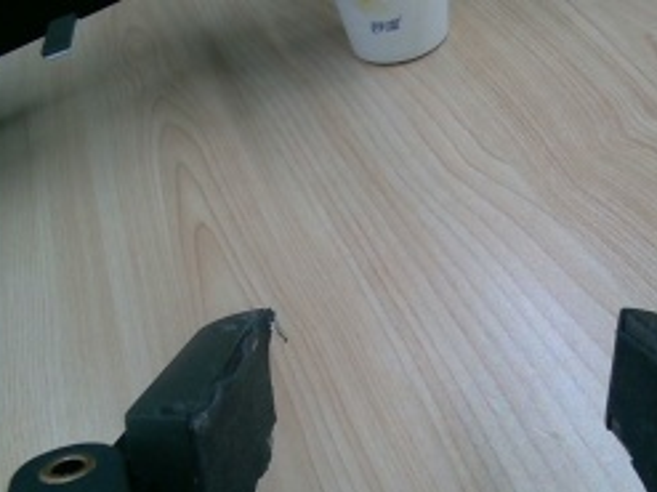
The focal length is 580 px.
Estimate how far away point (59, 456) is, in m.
0.069
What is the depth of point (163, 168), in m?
0.293
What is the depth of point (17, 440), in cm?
22.2
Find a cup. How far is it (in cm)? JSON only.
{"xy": [394, 27], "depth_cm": 28.1}
